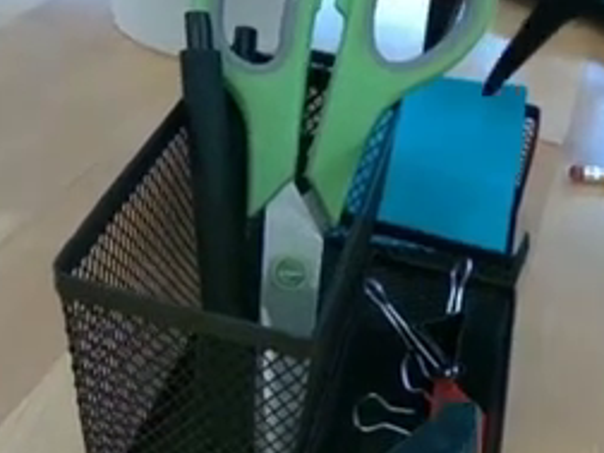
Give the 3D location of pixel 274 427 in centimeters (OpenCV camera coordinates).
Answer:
(-0.6, 4.7, 18.3)

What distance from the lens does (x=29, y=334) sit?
0.938ft

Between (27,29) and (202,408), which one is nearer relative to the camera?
(202,408)

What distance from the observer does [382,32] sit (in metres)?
0.502

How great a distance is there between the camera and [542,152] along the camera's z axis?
0.418 metres

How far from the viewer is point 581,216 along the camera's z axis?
375 millimetres

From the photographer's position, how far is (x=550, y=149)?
420 mm

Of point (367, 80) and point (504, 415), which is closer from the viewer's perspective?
point (367, 80)

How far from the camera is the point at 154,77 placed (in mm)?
425

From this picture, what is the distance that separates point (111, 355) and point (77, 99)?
24.8 cm

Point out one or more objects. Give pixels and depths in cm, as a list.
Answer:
- black pen (212, 154): 18.5 cm

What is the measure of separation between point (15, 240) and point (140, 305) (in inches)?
6.75

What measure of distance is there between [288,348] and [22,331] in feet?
0.501

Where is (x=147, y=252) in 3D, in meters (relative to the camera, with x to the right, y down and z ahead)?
(-0.034, 0.007, 0.195)

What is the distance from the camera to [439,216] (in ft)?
0.946

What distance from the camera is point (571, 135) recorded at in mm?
434

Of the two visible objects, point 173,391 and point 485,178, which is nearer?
point 173,391
